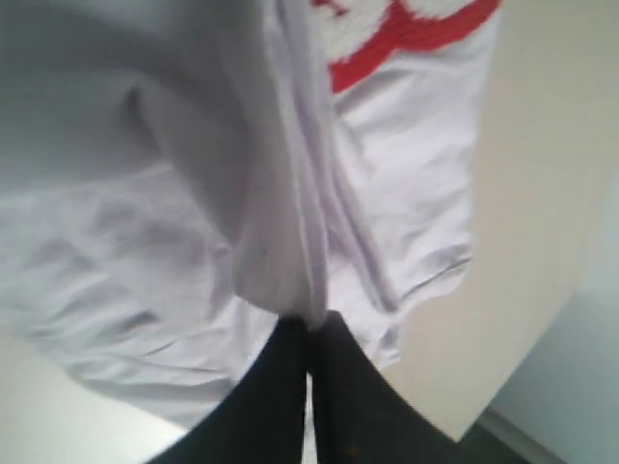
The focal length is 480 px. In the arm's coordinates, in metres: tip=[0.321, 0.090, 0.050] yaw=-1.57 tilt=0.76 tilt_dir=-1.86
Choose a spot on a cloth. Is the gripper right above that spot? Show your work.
Cloth: pixel (191, 188)
Where the gripper would land: (178, 230)
Offset right in the image ≈ 0.004 m
Offset up in the image ≈ 0.017 m
Image right, in the arm's axes = (cos(yaw), sin(yaw)) = (cos(-1.57), sin(-1.57)) = (0.001, -1.000)
Image up, in the arm's axes = (-sin(yaw), cos(yaw)) = (1.000, 0.001)
Move = offset right × image right + offset up × image up = 0.004 × (0.001, -1.000) + 0.017 × (1.000, 0.001) = (0.017, -0.004) m
Goal = tip + move = (0.321, 0.090) + (0.017, -0.004) = (0.338, 0.086) m
Distance to move = √(0.017² + (-0.004)²) = 0.017 m
Lined up (within 0.02 m)? 0.017 < 0.02, so yes
